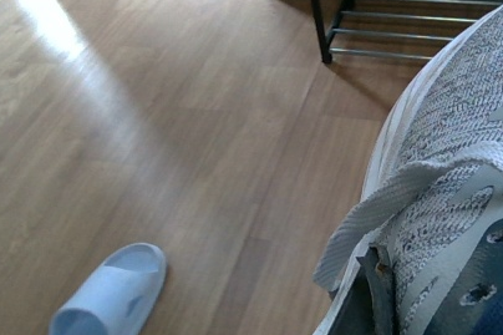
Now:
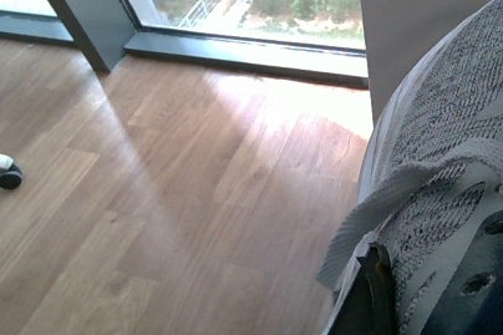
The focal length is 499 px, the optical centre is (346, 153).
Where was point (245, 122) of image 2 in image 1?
hidden
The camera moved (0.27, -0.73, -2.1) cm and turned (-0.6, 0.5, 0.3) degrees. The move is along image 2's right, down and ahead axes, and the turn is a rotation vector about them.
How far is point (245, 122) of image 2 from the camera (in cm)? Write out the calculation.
In image 1: hidden, so can't triangulate
Depth ≈ 123.0 cm
